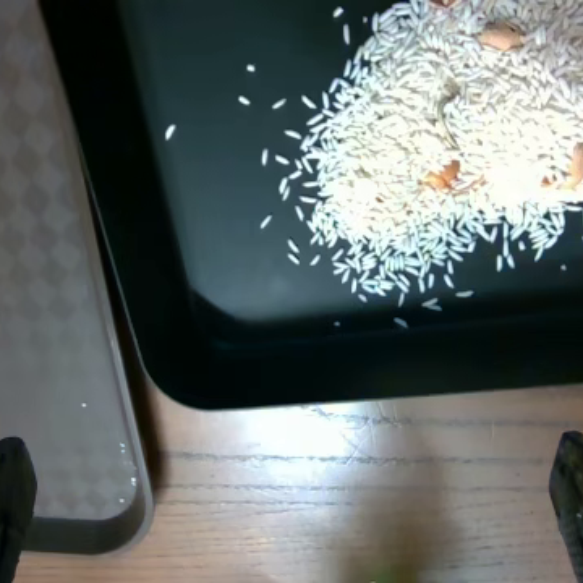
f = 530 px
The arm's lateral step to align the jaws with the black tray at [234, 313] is 2 centimeters left.
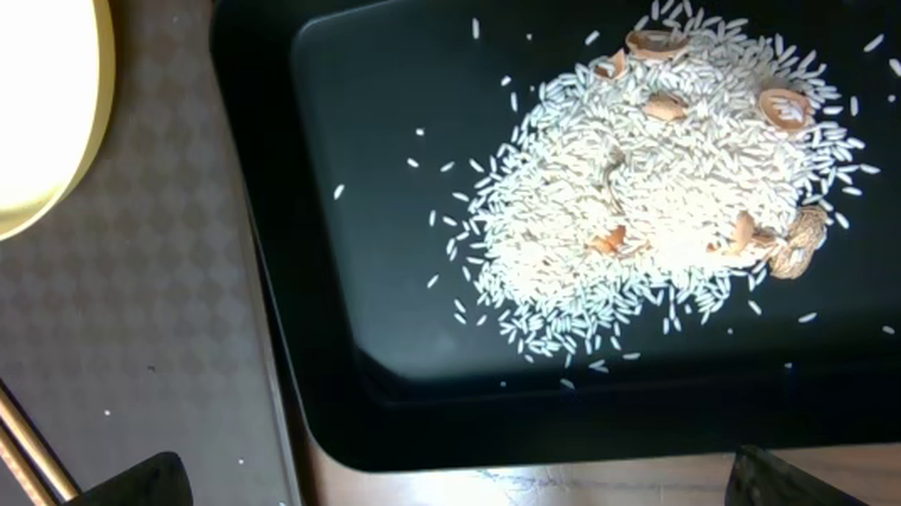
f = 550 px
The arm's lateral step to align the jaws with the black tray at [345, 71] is 4 centimeters left.
